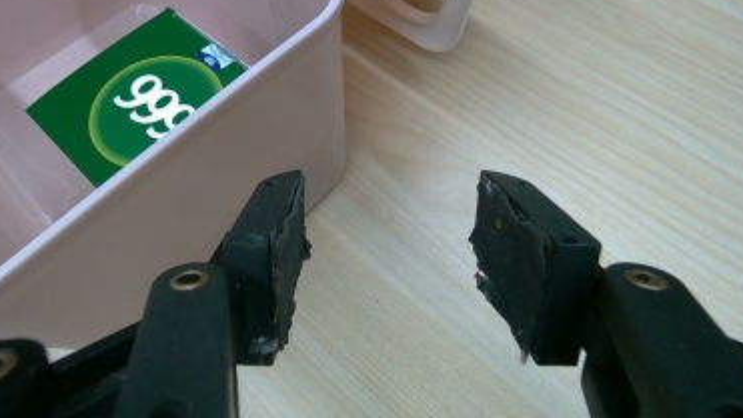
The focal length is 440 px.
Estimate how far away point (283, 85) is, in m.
0.13
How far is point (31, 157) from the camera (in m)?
0.25
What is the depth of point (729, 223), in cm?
22.7
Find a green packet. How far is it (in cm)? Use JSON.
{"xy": [149, 81], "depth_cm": 17.9}
